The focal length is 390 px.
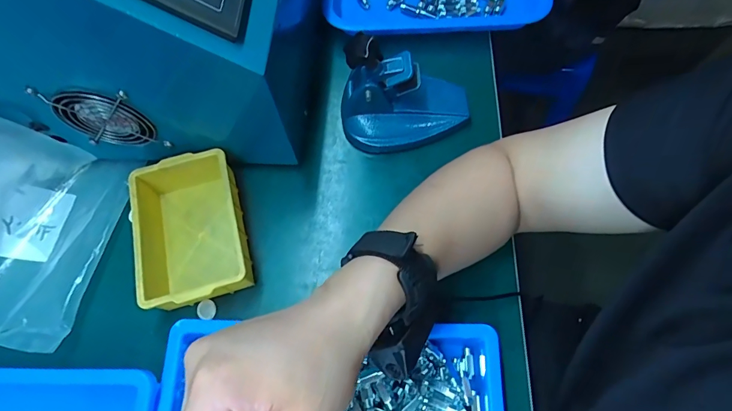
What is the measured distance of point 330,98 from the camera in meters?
0.500

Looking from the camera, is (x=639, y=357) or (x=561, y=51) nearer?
(x=639, y=357)

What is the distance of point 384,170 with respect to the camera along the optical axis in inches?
18.00

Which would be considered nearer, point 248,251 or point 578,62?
point 248,251

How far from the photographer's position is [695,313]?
0.744ft

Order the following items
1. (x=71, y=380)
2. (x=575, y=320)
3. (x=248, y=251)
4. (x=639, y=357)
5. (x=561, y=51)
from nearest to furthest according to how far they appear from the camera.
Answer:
(x=639, y=357) < (x=71, y=380) < (x=248, y=251) < (x=575, y=320) < (x=561, y=51)

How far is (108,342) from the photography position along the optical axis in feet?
1.252

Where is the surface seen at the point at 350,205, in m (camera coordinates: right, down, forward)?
(-0.018, 0.000, 0.444)

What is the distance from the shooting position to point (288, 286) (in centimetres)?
41.4

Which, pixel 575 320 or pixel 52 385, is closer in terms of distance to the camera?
pixel 52 385

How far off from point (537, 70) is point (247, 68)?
2.628 ft

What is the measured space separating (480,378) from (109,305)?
14.35 inches

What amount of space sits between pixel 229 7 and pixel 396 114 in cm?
21.1

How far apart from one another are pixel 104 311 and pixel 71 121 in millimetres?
189

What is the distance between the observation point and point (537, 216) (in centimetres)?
33.7

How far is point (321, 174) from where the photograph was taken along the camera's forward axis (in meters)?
0.457

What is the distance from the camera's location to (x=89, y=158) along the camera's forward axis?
1.491ft

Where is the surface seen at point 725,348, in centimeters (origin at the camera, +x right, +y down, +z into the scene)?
(19.0, 7.6, 20.6)

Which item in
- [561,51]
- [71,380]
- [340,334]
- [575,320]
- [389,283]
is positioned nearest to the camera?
[340,334]

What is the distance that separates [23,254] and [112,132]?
0.178m

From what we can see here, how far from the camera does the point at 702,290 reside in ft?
0.731

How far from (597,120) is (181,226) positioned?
1.337ft

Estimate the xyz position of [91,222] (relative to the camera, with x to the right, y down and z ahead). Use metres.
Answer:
(-0.306, 0.019, 0.435)
